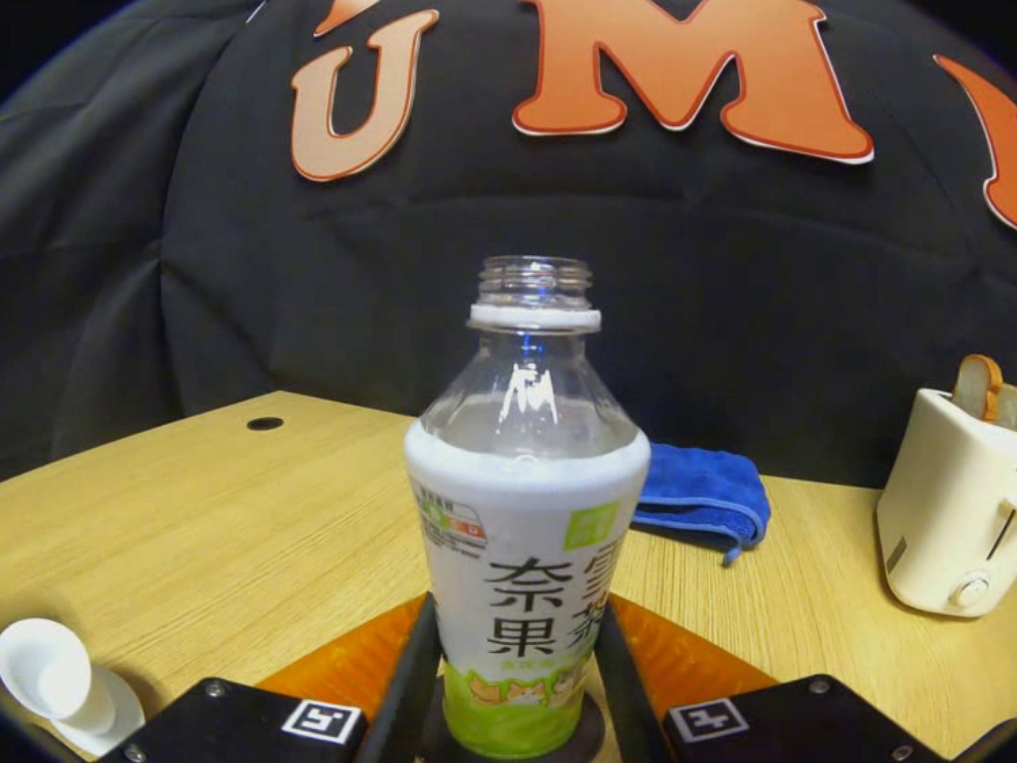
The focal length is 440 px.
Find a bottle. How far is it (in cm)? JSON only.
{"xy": [524, 440], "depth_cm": 8.5}
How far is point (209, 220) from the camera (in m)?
0.579
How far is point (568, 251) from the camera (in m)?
0.394
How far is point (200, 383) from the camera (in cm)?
73.1
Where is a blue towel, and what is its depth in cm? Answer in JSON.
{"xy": [705, 497], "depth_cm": 31.6}
